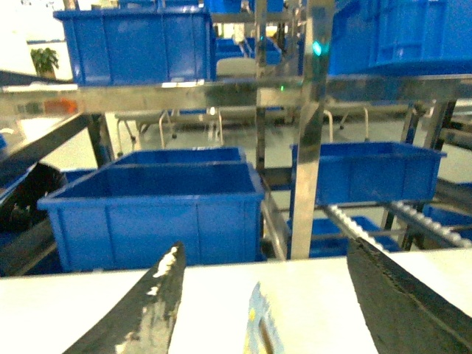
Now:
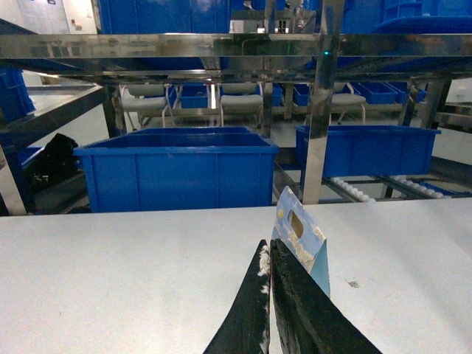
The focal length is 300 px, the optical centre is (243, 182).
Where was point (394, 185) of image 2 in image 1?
[395, 212]
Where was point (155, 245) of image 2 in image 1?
hidden
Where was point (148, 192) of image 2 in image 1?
[123, 244]
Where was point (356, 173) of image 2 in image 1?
[355, 200]
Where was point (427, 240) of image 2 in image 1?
hidden
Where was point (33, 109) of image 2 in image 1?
[5, 145]
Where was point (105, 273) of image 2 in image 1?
out of view
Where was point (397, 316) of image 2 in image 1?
out of view
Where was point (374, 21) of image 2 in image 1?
[367, 58]
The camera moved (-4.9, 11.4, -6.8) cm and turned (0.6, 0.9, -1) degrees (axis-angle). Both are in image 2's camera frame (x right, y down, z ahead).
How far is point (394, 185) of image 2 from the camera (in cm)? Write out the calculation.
Same point in image 1: (395, 212)
Lens distortion: small
With the camera's turn undone = (395, 212) rotated by (-0.6, -0.9, 1) degrees = (389, 218)
Disparity in y = 218 - 185 = 33 px
Pixels from centre = 218 - 182 = 36 px
Depth = (focal length · move down - pixels from centre · move ahead) / disparity = (300 · 11.4 - 36 · (-6.8)) / 33 = (3420 - (-244.8)) / 33 = 3664.8 / 33 = 111.1 cm
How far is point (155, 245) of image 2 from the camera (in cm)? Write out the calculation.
Same point in image 1: hidden, so can't triangulate
Estimated depth ≈ 55.4 cm
